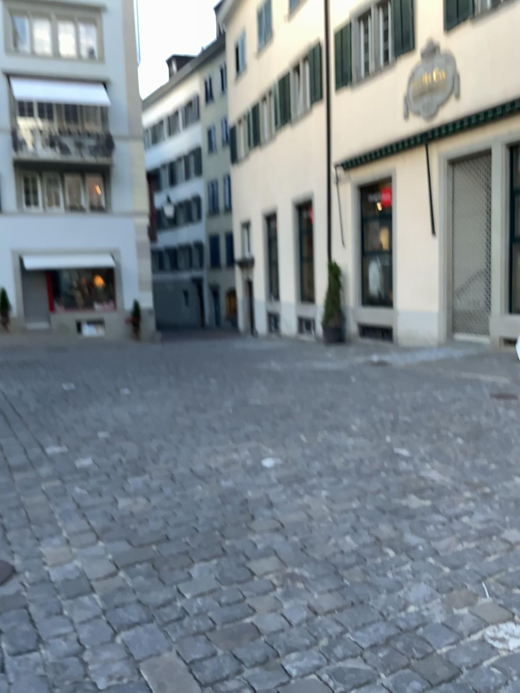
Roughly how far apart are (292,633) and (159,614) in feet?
1.70

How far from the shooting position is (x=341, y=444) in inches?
175

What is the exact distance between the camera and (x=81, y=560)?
8.77ft

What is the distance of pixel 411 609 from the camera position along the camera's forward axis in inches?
88.0

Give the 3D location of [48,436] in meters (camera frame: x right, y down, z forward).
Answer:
(-1.70, 0.78, 4.72)

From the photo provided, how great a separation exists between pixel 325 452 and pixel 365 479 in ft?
1.98

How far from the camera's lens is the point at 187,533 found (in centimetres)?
293

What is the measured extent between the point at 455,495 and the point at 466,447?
39.3 inches

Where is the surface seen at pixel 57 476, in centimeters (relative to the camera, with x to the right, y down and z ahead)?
(-132, 90, 380)

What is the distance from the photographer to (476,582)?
2416 mm

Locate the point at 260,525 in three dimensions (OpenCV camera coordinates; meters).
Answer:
(0.01, 0.96, 3.02)

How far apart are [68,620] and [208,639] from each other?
564 millimetres

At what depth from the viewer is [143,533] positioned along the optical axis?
294 cm

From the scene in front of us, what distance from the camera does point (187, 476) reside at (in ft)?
12.4

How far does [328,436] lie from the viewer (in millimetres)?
4660

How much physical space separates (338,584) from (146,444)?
93.6 inches

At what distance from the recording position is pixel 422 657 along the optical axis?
1.96 metres
